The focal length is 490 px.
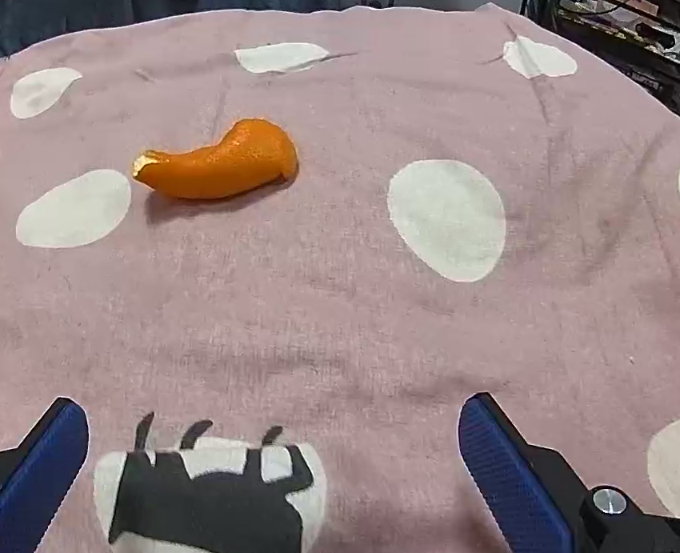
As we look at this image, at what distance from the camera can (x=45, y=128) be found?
0.292 m

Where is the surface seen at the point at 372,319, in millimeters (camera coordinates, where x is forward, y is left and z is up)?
(197, -13, -17)

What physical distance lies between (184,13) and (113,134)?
623mm

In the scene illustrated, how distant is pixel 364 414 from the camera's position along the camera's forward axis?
0.537 ft

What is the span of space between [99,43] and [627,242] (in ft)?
1.426

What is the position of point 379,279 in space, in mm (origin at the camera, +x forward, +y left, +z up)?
(212, -17, -1)

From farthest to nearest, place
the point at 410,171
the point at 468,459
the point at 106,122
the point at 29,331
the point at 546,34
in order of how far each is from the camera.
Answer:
1. the point at 546,34
2. the point at 106,122
3. the point at 410,171
4. the point at 29,331
5. the point at 468,459

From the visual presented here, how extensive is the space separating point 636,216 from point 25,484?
0.306 meters

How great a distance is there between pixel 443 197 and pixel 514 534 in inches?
7.40

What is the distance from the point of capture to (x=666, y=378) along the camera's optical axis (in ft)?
0.661

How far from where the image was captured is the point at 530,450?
0.297 feet

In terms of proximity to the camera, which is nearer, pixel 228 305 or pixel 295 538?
pixel 295 538

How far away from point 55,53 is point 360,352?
39.5cm

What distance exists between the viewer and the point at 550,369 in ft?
0.698

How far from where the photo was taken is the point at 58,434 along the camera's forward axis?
0.090 m

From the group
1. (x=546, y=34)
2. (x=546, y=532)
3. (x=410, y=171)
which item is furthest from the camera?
(x=546, y=34)

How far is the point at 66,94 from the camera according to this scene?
1.045 feet

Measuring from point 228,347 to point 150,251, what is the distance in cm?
6.8

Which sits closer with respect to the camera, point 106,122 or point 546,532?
point 546,532

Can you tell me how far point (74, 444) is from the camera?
0.097 m

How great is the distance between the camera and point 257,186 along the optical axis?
0.784ft

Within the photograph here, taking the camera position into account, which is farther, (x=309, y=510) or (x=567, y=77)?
(x=567, y=77)

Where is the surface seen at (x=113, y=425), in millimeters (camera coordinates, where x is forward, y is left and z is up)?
(153, 78, -53)
